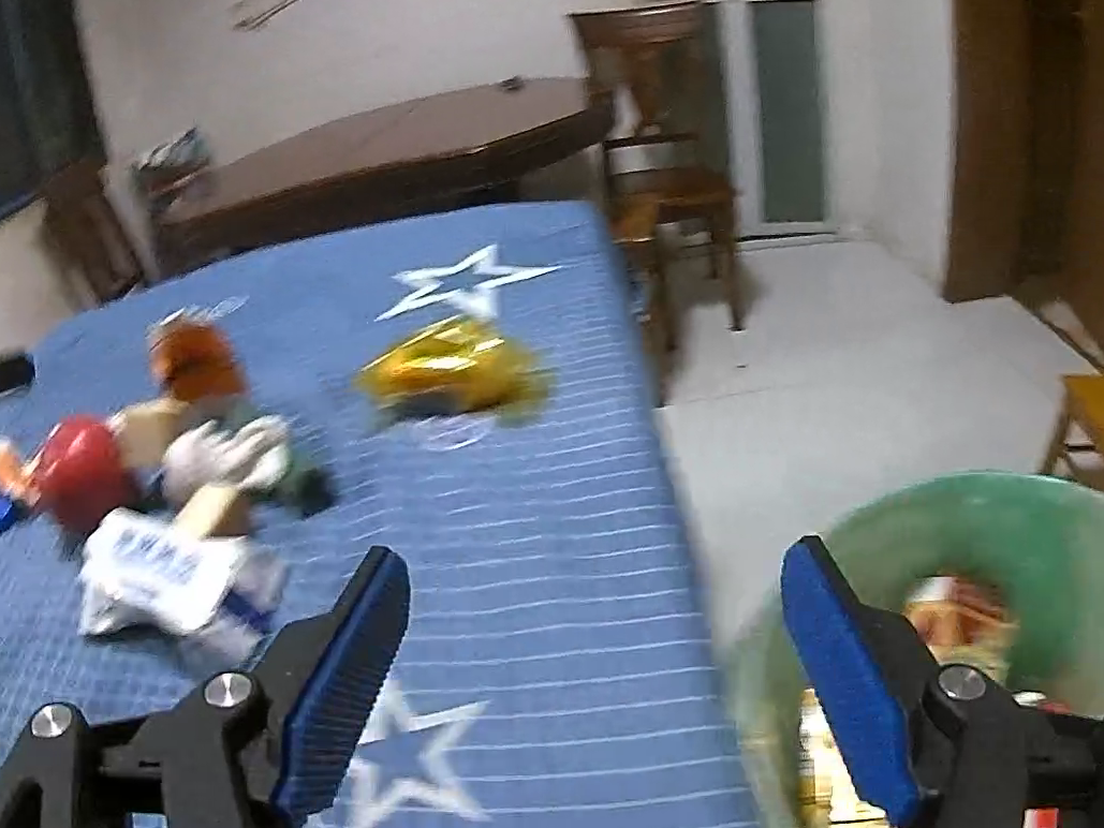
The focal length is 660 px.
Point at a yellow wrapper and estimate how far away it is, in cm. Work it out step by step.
Pixel: (457, 365)
Endpoints: (451, 413), (453, 316)
Size in pixels = sqrt((453 - 451)^2 + (413 - 316)^2) = 97 px
Real size: about 5.5 cm
Distance from the camera = focal length * real size / size in pixels = 660 * 5.5 / 97 = 37.4 cm
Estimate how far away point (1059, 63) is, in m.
1.376
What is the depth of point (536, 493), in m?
0.293
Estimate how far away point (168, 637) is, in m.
0.234
